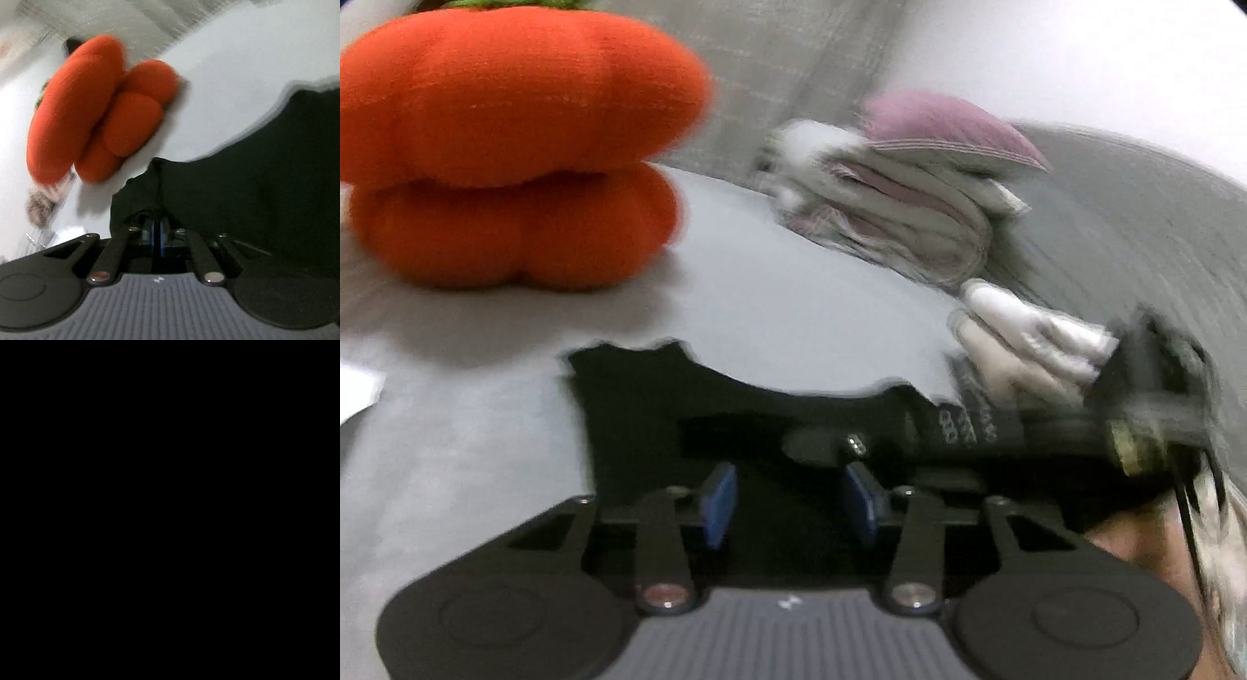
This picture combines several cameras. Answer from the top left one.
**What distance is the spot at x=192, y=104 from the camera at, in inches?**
Maybe 11.8 inches.

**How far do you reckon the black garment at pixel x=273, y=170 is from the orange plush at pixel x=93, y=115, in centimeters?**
Looks like 28.5 centimeters.

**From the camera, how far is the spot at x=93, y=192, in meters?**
Somewhere near 0.399 meters.

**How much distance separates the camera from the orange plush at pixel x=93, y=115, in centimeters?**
It's 30.1 centimeters away.

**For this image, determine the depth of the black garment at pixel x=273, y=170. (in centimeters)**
Maybe 12.1 centimeters.

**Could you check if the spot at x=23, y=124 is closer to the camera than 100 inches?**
yes

